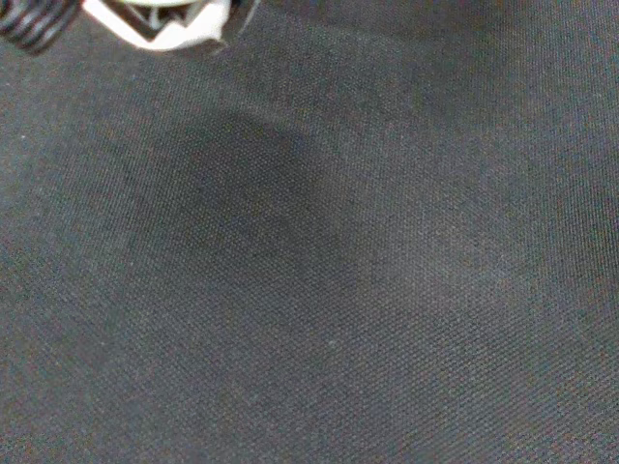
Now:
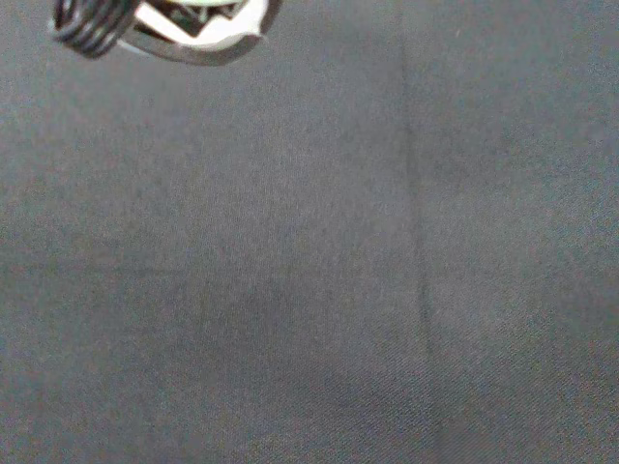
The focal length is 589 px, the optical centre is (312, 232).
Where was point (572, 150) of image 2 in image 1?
out of view
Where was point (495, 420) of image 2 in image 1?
out of view
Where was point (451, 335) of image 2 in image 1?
out of view
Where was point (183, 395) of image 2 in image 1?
[342, 227]
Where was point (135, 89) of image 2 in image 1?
out of view
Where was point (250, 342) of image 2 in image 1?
[437, 168]
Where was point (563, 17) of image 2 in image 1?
out of view
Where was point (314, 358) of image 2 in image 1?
[532, 198]
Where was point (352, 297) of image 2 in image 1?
[584, 122]
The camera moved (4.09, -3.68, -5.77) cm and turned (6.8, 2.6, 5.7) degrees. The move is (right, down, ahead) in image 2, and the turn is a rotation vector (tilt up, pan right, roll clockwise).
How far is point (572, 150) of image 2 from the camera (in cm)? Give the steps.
In image 1: out of view, so can't triangulate
Estimated depth: about 24.0 cm
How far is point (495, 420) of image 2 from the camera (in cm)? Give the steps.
In image 1: out of view, so can't triangulate
Estimated depth: about 18.1 cm
